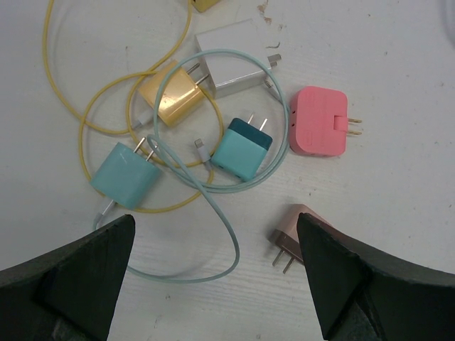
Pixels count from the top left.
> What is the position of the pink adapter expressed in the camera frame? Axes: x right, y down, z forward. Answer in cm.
8.2, -4.9, 26.2
